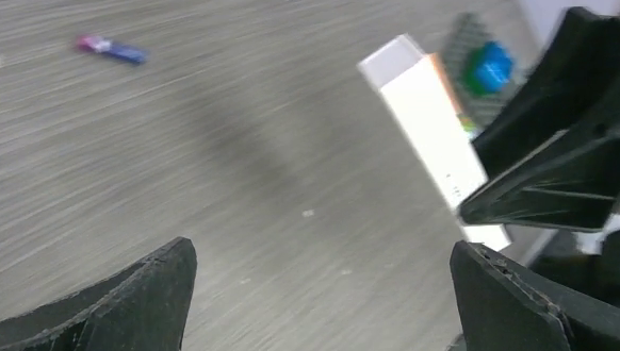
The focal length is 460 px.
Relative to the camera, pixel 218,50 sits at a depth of 38.9 centimetres.
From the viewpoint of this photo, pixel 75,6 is 33.6 centimetres away.
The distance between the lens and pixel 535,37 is 68.9 centimetres.
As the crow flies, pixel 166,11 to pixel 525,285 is 35.4 centimetres.
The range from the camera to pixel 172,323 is 12.4 centimetres.
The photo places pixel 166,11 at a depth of 37.3 centimetres.
